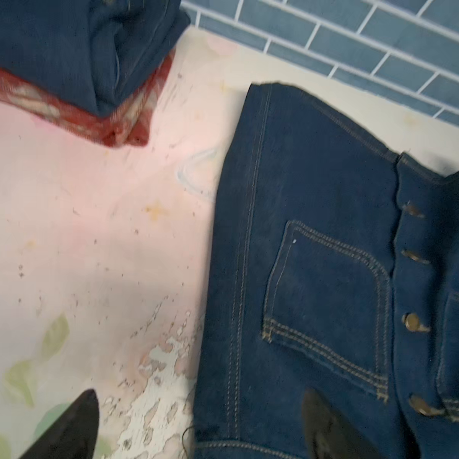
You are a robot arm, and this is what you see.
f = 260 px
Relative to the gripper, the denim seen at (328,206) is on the right.
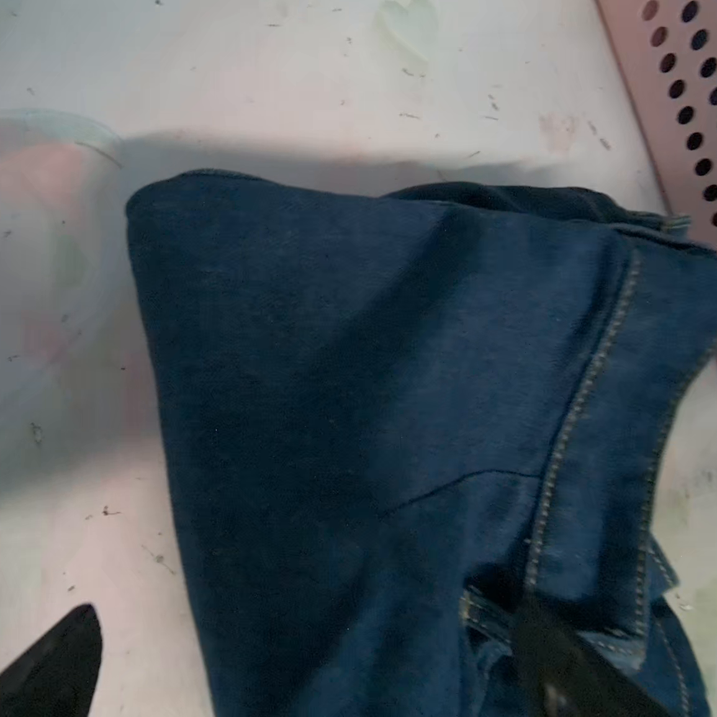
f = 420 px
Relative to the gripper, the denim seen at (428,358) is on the right.
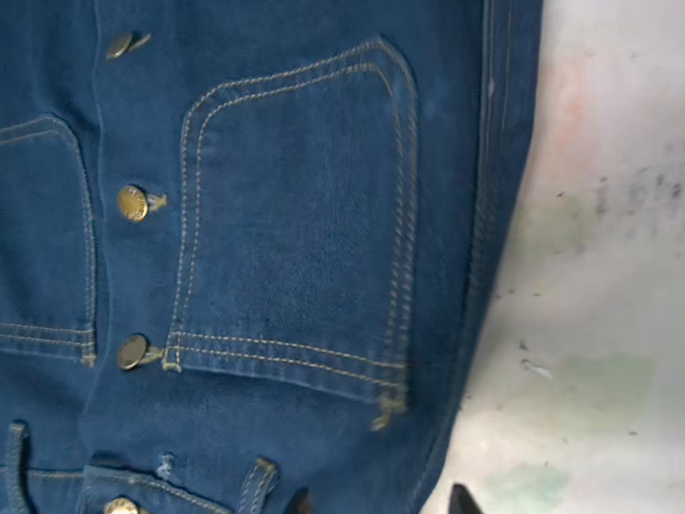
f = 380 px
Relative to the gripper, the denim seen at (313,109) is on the left.
